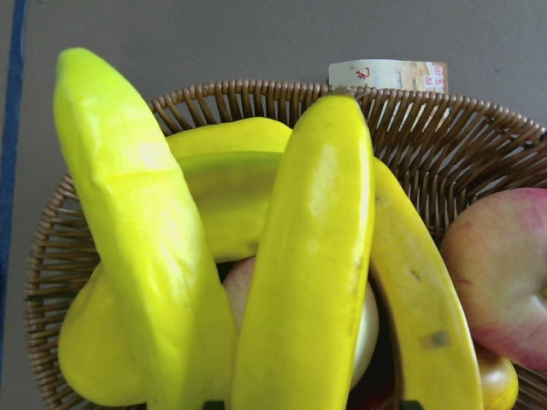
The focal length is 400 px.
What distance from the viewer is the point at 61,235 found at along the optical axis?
0.205 m

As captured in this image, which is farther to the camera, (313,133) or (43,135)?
(43,135)

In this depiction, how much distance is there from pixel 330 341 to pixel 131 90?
114 mm

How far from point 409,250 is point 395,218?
1.6 cm

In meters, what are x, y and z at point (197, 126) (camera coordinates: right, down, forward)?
(-0.041, -0.041, 0.210)

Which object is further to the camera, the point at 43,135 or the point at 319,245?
the point at 43,135

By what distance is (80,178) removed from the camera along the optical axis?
13.6 cm

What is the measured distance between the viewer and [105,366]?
16.7 cm

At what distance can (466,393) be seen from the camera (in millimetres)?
149

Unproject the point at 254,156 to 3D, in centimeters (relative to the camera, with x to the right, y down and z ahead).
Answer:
(-0.9, -2.0, 16.8)

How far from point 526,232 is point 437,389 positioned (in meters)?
0.072

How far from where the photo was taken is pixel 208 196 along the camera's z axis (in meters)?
0.172

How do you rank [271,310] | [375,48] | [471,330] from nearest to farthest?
[271,310] < [471,330] < [375,48]

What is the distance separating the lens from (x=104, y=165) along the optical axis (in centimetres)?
13.3

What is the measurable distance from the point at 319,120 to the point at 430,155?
106mm

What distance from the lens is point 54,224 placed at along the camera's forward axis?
202mm

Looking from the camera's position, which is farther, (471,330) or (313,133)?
(471,330)

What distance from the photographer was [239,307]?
0.546ft

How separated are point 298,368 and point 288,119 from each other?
131mm

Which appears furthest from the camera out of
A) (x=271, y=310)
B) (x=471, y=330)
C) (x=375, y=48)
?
(x=375, y=48)

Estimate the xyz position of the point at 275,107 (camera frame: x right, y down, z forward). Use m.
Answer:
(0.001, -0.050, 0.205)

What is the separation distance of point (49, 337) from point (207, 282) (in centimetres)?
12.2

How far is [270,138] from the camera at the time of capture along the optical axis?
186mm
